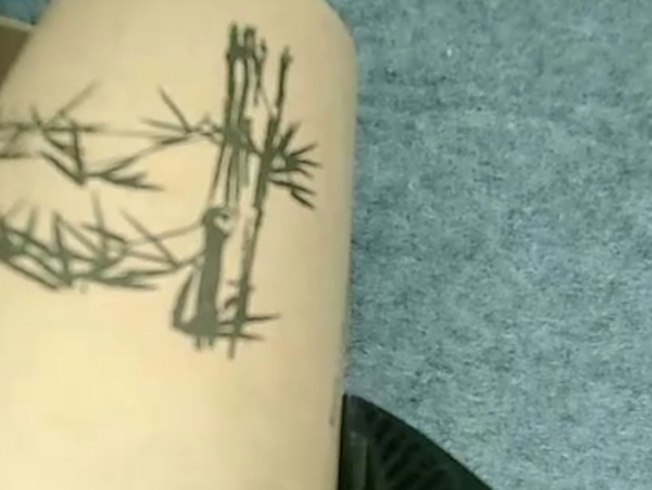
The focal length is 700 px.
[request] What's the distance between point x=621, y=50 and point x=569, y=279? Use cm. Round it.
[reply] 7 cm.
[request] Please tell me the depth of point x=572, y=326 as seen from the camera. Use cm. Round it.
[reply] 22 cm.
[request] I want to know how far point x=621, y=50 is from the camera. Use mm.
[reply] 192 mm.
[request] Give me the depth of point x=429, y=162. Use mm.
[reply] 206 mm.
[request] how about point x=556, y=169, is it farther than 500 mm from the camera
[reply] No.
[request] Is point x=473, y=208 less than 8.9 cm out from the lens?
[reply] No.
